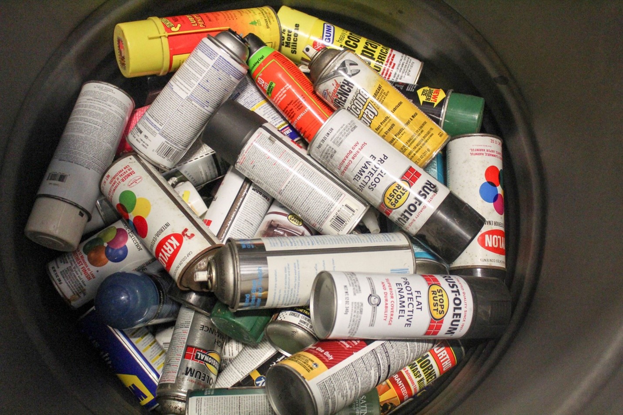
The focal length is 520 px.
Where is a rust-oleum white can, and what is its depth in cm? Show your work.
Position in the image: (408, 306)
Edges: (311, 305), (509, 308)
Apparent size = sqrt((509 - 311)**2 + (308 - 305)**2) = 198 px
True size ~ 18.9 cm
Depth = focal length * true size / apparent size = 520 * 18.9 / 198 = 49.6 cm
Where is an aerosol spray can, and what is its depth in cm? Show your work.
Position in the image: (296, 264)
Edges: (203, 281), (411, 246)
Apparent size = sqrt((411 - 203)**2 + (281 - 246)**2) = 211 px
True size ~ 20.7 cm
Depth = focal length * true size / apparent size = 520 * 20.7 / 211 = 51.0 cm
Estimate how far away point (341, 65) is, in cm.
57.7
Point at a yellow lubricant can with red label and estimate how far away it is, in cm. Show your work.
Position in the image: (184, 37)
Edges: (114, 52), (276, 17)
Apparent size = sqrt((276 - 114)**2 + (52 - 17)**2) = 166 px
True size ~ 18.6 cm
Depth = focal length * true size / apparent size = 520 * 18.6 / 166 = 58.3 cm
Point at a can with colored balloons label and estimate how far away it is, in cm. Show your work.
Position in the image: (482, 197)
Edges: (473, 134), (487, 276)
Apparent size = sqrt((487 - 473)**2 + (276 - 134)**2) = 143 px
True size ~ 16.1 cm
Depth = focal length * true size / apparent size = 520 * 16.1 / 143 = 58.5 cm
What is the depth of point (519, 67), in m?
0.601
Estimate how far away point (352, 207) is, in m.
0.561
